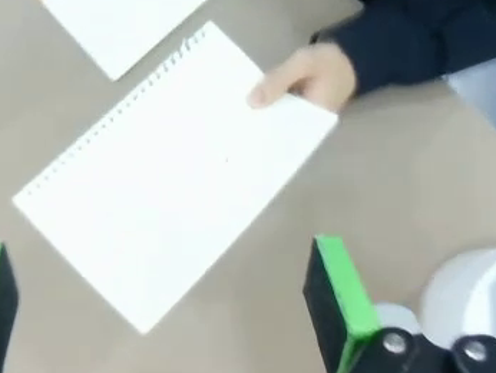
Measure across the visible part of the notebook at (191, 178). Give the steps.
Real span ≈ 17.8 cm
Edges: (117, 104), (243, 230)
Span in the image = √((243 - 117)² + (230 - 104)²) = 178 px
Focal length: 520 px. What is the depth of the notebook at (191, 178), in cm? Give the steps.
Depth = focal length · real span / span in the image = 520 · 17.8 / 178 = 52.0 cm
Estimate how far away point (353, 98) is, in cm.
46.8
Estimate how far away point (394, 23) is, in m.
0.44
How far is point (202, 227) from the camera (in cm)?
48.4
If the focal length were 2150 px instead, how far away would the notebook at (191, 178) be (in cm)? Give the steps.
Depth = focal length · real span / span in the image = 2150 · 17.8 / 178 = 215.0 cm
